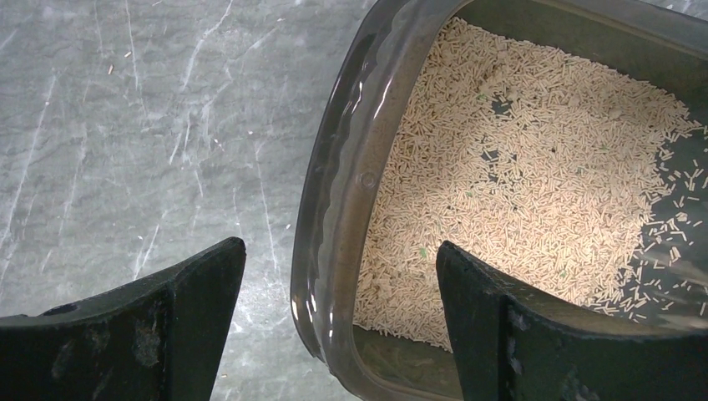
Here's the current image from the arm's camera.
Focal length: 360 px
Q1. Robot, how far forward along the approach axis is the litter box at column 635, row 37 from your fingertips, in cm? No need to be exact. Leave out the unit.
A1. 11

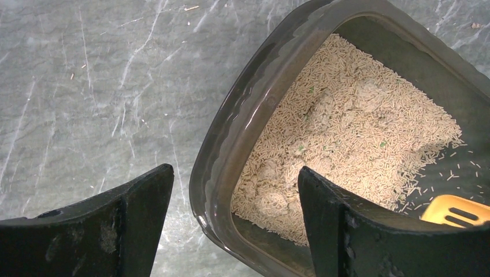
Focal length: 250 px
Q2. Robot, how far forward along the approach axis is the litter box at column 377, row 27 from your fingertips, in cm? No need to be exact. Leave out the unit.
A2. 11

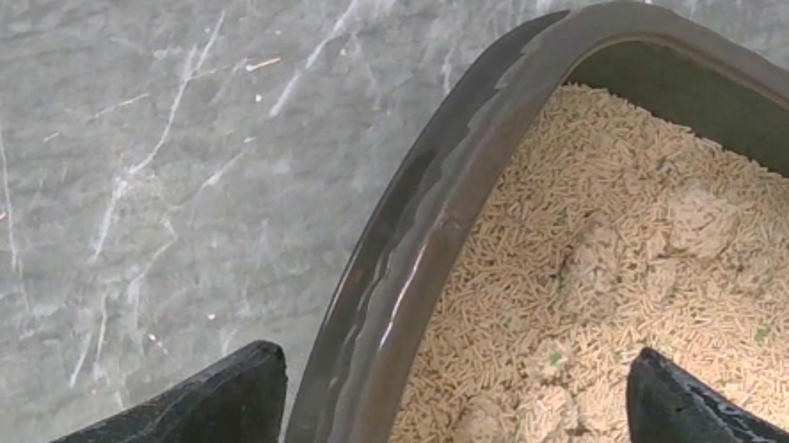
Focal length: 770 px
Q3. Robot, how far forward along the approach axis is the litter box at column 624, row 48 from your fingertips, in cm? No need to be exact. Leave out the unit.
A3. 16

